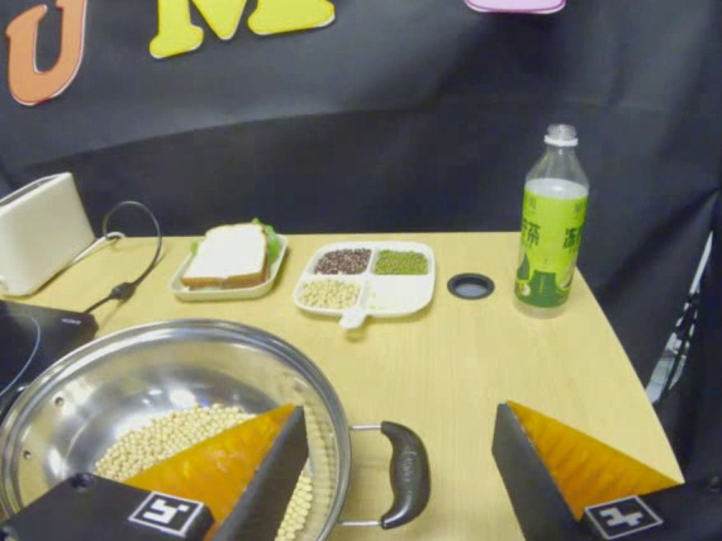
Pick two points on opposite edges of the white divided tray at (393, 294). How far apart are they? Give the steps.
Real size ≈ 16.4 cm
Edges: (297, 284), (435, 284)
Apparent size = 435 − 297 = 138 px
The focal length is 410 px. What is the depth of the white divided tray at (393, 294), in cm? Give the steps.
Distance = focal length × real size ÷ apparent size = 410 × 16.4 ÷ 138 = 48.7 cm
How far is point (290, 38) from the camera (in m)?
0.584
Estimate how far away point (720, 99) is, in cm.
54.0
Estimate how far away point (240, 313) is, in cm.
44.7
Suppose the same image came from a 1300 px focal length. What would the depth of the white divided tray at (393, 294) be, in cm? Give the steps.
Distance = focal length × real size ÷ apparent size = 1300 × 16.4 ÷ 138 = 154.5 cm
